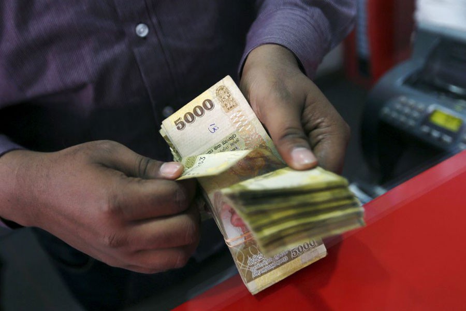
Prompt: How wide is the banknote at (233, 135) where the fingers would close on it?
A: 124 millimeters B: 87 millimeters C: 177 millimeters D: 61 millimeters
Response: D: 61 millimeters

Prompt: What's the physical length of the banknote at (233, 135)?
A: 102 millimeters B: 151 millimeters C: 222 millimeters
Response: B: 151 millimeters

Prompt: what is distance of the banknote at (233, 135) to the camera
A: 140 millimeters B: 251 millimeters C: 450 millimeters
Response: C: 450 millimeters

